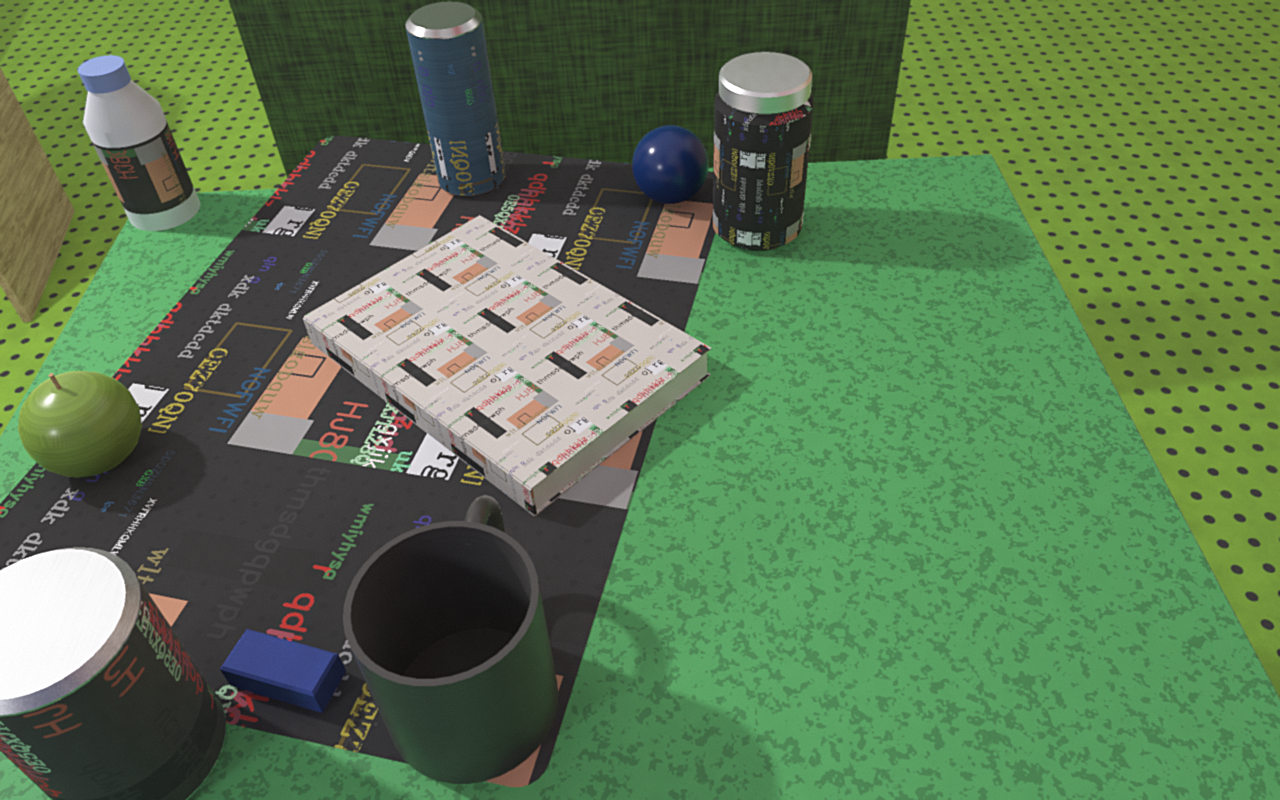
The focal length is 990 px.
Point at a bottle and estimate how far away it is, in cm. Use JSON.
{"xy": [136, 147], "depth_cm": 70.8}
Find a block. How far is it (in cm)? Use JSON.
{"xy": [284, 670], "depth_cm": 46.2}
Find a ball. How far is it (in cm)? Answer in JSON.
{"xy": [670, 164], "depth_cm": 71.2}
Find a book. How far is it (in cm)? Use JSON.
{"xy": [509, 358], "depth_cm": 60.3}
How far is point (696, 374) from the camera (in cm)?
60.9
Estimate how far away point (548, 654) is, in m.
0.43
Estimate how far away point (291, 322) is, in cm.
67.1
